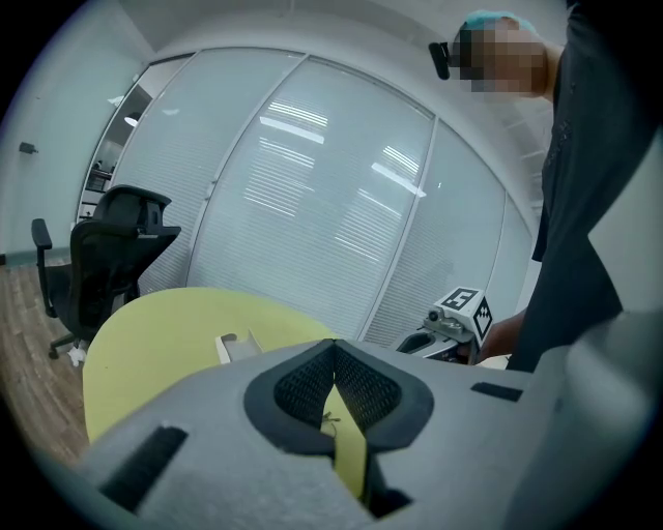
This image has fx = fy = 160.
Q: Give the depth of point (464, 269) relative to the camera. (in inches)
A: around 36.3 inches
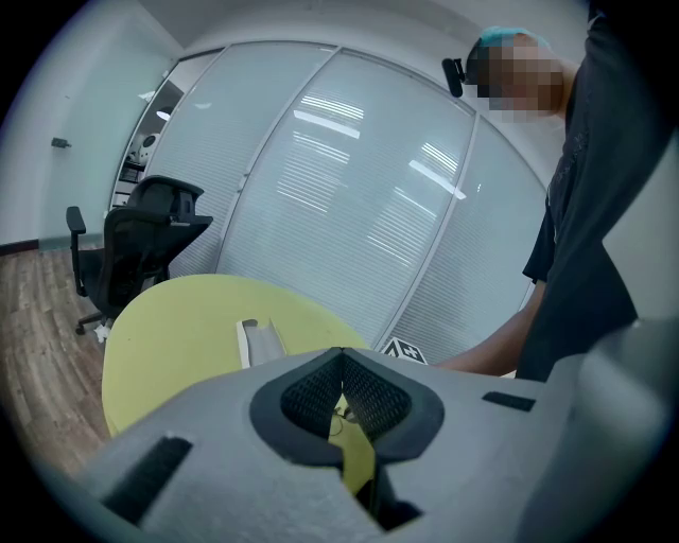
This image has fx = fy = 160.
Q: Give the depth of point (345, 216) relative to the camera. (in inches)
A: around 30.1 inches
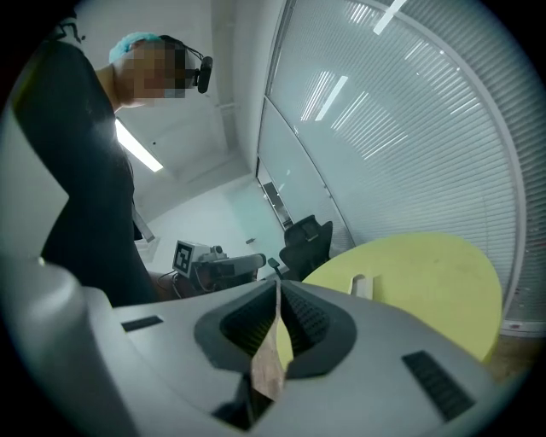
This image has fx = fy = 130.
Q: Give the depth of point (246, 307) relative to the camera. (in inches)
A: around 2.8 inches
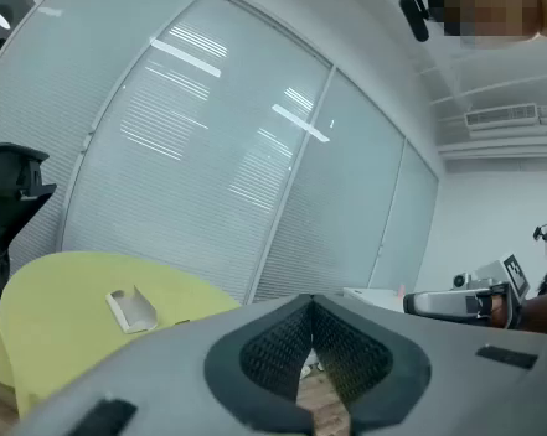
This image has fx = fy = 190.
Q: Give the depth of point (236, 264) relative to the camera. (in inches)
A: around 40.8 inches
